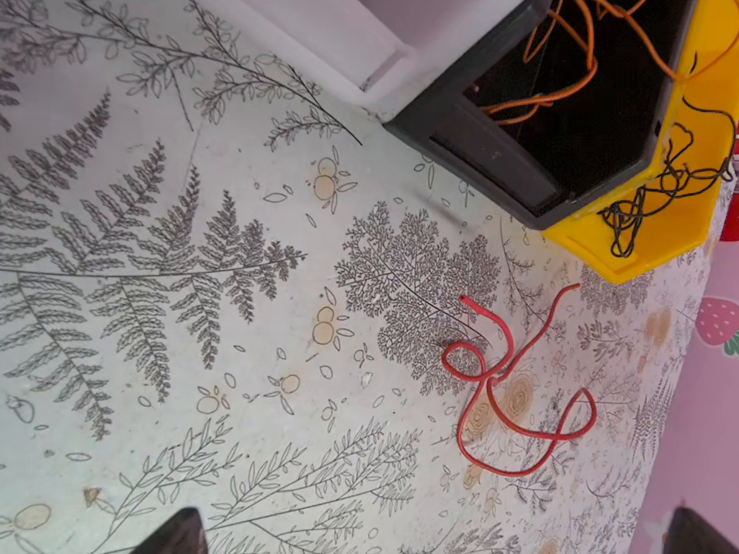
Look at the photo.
- How far does the hand need to go straight ahead to be even with the yellow bin seen at (671,231)?
(a) 18.2 in
(b) 2.6 in
(c) 5.0 in
(d) 9.5 in
- d
- In the left-right direction, how far is the yellow bin seen at (671,231) from the fingers?
(a) left by 6.6 in
(b) right by 6.6 in
- b
